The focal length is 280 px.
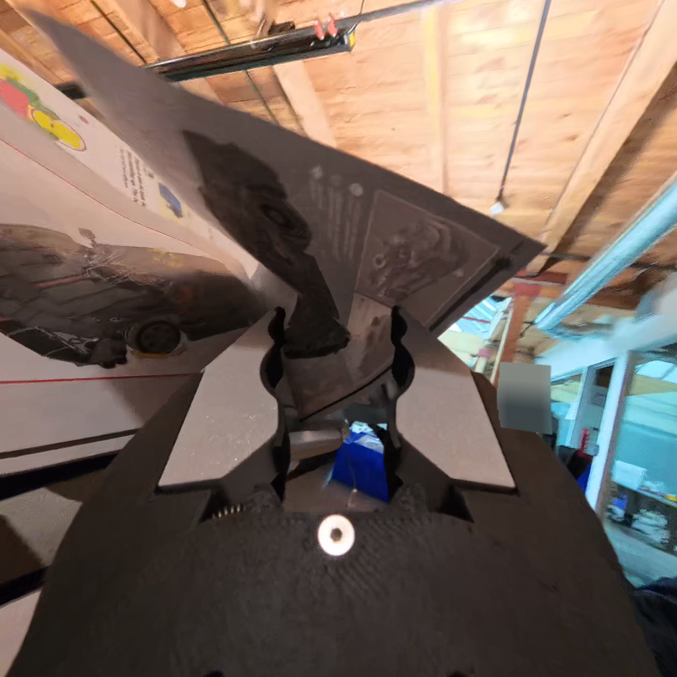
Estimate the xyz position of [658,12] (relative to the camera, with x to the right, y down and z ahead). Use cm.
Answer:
(173.2, -176.6, 153.9)

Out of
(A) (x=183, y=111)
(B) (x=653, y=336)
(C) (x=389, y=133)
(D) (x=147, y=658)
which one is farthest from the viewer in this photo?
(B) (x=653, y=336)

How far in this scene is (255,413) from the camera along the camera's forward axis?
0.077 m

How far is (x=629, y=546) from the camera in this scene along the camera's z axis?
366.4 centimetres

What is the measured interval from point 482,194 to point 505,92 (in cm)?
115.3

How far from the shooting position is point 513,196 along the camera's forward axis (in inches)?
125.59

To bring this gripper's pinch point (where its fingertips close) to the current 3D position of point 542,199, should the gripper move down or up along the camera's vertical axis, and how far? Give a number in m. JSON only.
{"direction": "up", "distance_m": 1.496}

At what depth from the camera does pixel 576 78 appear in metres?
2.011

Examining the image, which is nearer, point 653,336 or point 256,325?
point 256,325

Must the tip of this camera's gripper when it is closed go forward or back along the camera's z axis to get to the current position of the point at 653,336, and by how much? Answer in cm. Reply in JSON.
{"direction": "forward", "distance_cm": 301.0}

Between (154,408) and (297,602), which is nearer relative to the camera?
(297,602)

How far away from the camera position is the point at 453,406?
3.12 inches

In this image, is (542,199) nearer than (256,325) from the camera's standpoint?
No

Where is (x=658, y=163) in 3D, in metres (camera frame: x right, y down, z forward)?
(2.659, -1.459, 2.363)

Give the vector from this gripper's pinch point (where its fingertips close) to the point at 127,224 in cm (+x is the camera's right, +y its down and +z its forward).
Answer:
(-14.6, -6.3, 4.5)

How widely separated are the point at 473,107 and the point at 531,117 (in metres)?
0.482

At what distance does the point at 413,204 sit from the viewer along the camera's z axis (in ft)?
0.289

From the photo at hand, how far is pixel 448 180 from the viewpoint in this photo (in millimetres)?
3291

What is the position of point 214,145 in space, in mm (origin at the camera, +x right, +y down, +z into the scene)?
(-36, -56, 83)

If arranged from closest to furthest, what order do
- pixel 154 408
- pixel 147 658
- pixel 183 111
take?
pixel 147 658, pixel 183 111, pixel 154 408

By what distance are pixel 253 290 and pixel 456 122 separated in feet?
10.586

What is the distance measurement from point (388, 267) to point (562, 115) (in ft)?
10.779

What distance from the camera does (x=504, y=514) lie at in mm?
56

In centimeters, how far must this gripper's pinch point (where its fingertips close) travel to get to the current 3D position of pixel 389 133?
353.1

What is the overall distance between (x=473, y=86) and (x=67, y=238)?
3.141 metres

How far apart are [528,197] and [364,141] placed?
191.3 centimetres

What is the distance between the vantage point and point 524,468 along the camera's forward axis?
6.4 cm
